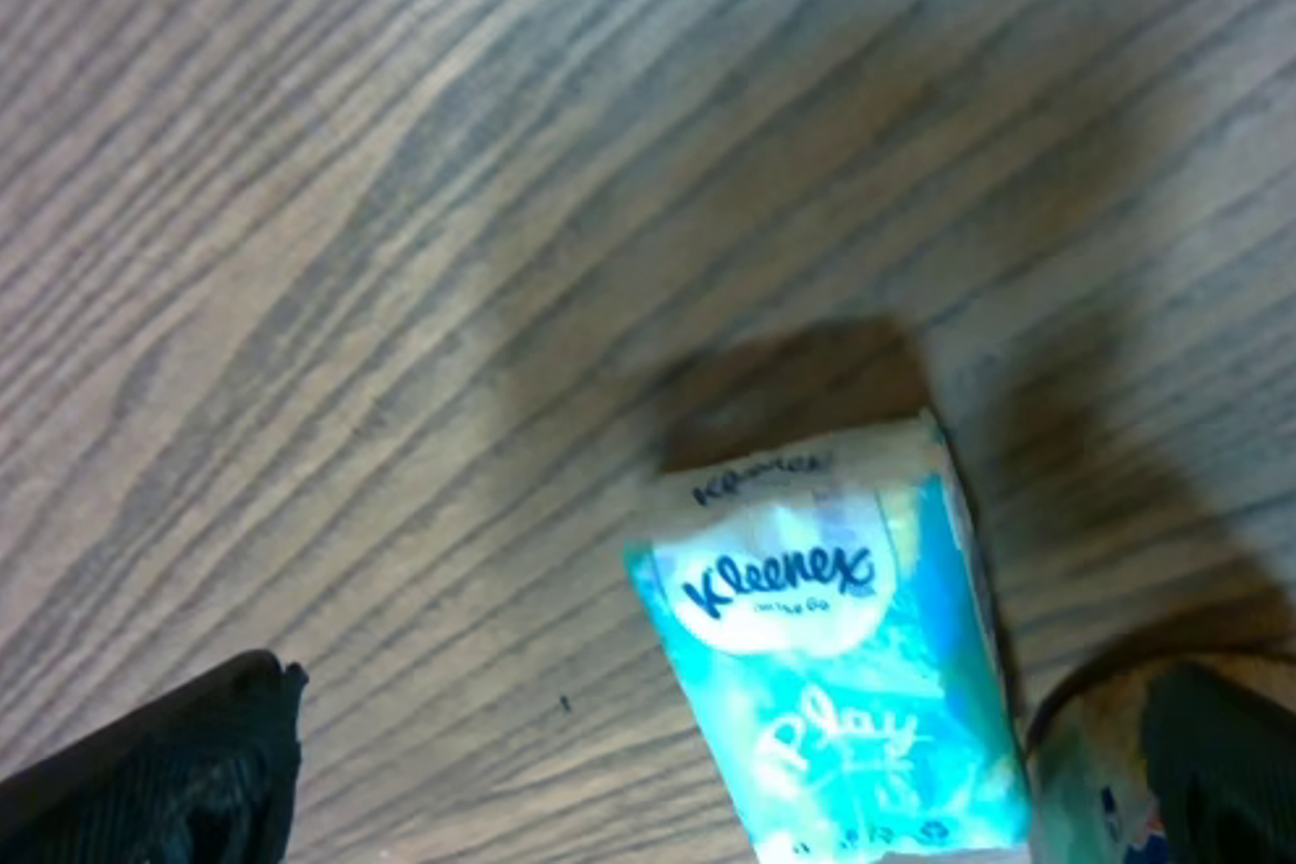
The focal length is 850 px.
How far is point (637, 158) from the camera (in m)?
0.14
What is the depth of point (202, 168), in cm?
14.7
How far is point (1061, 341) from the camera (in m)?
0.14
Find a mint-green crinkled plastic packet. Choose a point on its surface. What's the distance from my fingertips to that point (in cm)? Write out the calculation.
Where the fingertips would meet: at (739, 700), depth ≈ 9.5 cm
Mint-green crinkled plastic packet: at (805, 564), depth ≈ 12.8 cm
Ahead = object depth - fingertip depth = 12.8 - 9.5 = 3.3 cm
Right of the fingertips ≈ 1.0 cm
Down from the fingertips ≈ -0.8 cm
Straight-line distance = √(ahead² + right² + down²) = √(3.3² + 1.0² + (-0.8)²) = 3.5 cm
